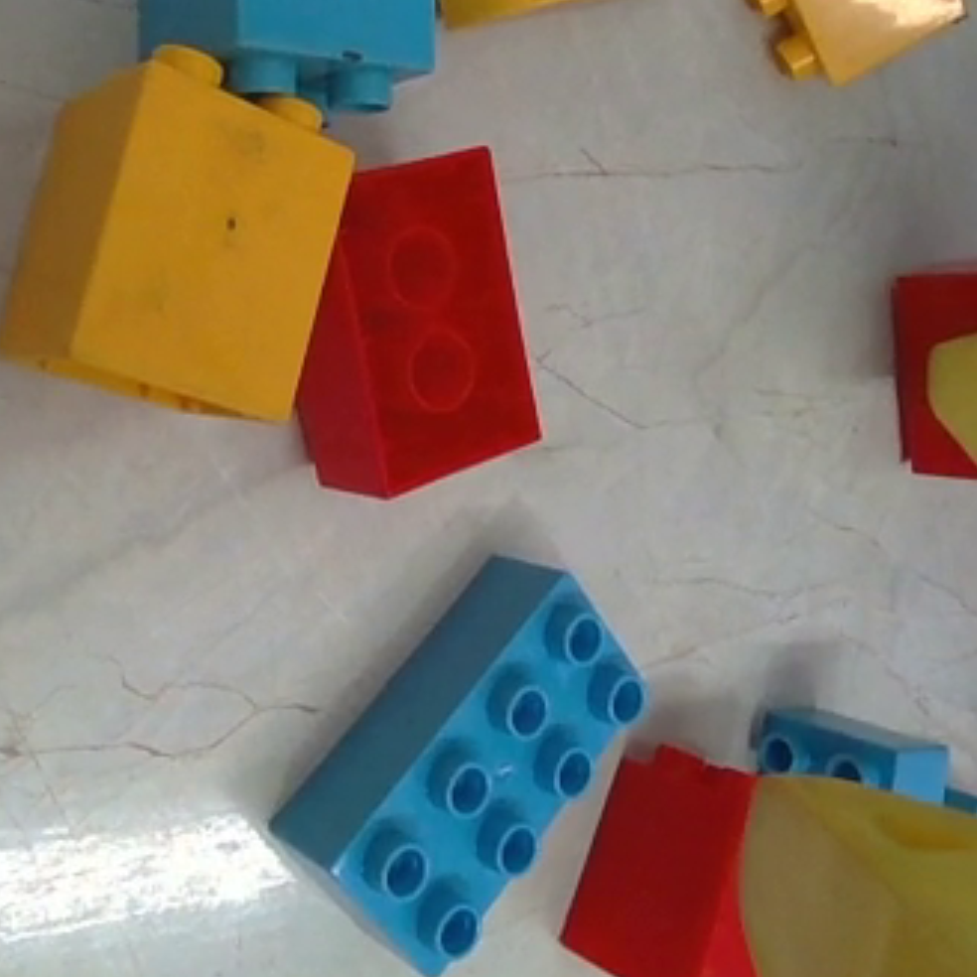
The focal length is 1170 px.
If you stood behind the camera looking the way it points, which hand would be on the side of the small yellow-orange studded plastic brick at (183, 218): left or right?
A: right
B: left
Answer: B: left
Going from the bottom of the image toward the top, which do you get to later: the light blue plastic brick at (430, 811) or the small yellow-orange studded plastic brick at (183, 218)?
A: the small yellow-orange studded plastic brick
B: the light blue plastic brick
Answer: A: the small yellow-orange studded plastic brick
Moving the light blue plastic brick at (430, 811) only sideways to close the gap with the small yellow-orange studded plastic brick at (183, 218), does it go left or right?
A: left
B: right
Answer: A: left
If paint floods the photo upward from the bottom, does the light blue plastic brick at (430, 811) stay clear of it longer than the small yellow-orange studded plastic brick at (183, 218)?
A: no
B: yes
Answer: A: no
